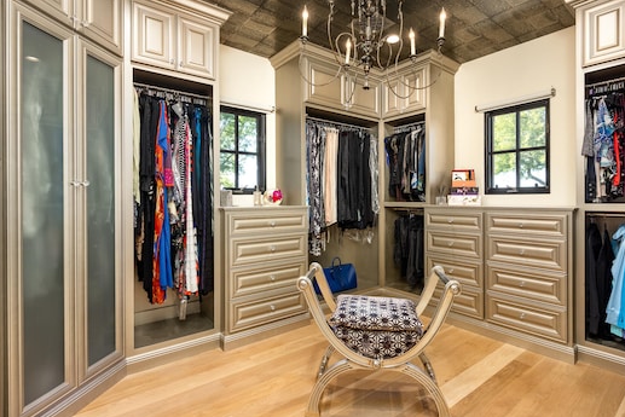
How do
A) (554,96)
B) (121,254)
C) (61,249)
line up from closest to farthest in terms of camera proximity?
(61,249) → (121,254) → (554,96)

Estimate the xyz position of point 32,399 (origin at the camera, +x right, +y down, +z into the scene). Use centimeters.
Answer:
(-132, 90, 167)

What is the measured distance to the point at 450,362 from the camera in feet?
7.58

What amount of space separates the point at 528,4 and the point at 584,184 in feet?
4.52

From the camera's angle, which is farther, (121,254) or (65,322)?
(121,254)

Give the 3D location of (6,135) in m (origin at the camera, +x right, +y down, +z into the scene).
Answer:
(-1.36, -0.33, 1.54)

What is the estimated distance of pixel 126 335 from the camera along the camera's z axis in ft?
7.38

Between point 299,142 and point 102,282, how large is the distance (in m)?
1.80

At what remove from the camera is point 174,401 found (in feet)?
6.39

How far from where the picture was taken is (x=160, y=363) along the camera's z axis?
238 cm

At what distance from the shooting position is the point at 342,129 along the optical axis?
3.51m

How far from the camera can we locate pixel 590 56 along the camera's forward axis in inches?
83.8

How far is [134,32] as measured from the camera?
218 centimetres

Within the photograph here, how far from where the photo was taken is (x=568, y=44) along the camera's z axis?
258 centimetres

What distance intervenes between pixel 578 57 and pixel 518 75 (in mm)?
736

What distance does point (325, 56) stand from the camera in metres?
3.02

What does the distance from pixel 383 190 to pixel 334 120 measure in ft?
3.08

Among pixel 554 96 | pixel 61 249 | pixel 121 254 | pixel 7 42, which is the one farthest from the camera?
pixel 554 96

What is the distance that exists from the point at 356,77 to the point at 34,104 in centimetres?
250

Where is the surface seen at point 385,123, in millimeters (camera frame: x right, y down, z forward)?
(822, -952, 3643)

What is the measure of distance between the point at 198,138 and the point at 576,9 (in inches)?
113

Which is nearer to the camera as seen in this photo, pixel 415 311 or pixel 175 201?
pixel 415 311
